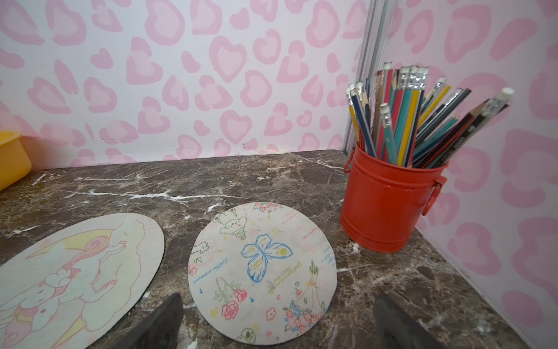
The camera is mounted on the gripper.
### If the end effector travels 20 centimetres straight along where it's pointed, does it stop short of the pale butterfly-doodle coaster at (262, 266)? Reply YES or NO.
NO.

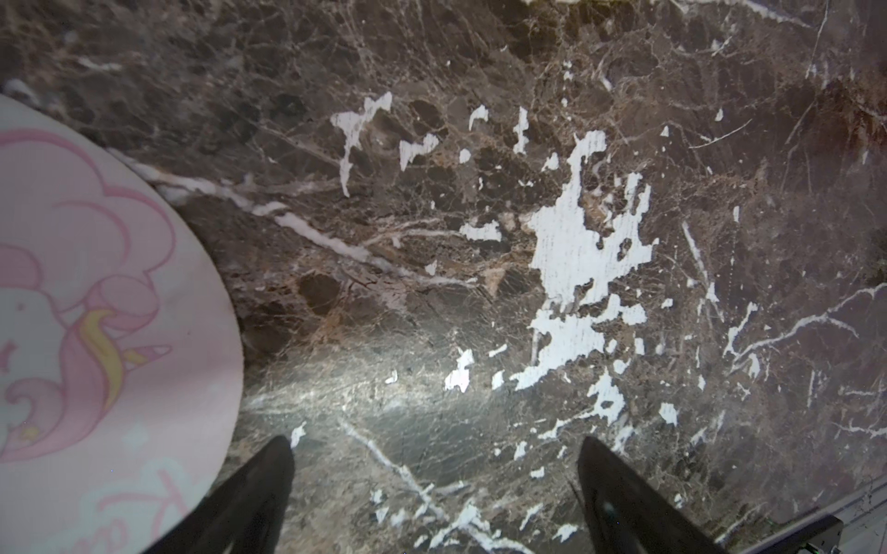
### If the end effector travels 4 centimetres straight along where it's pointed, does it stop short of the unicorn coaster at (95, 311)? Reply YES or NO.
NO.

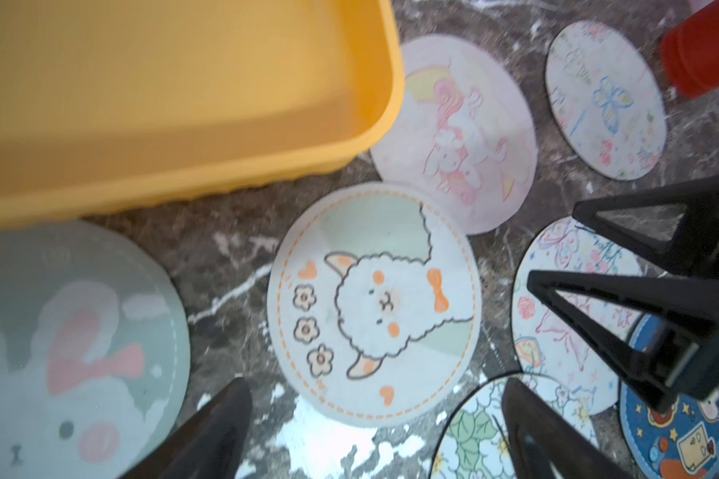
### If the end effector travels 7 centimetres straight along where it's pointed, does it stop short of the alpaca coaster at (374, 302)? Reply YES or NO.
YES.

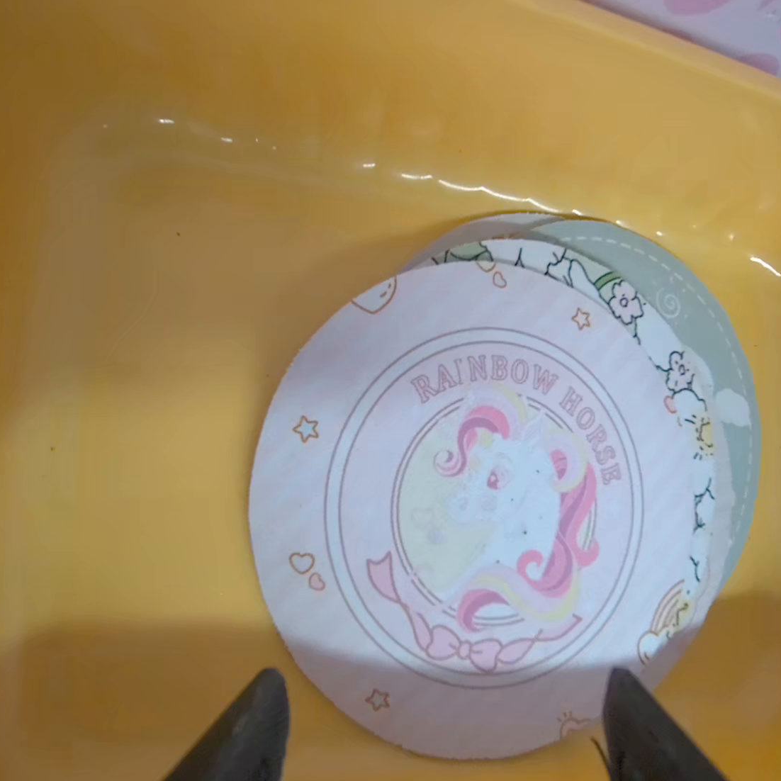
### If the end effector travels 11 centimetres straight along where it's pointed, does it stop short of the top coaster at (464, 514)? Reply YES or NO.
NO.

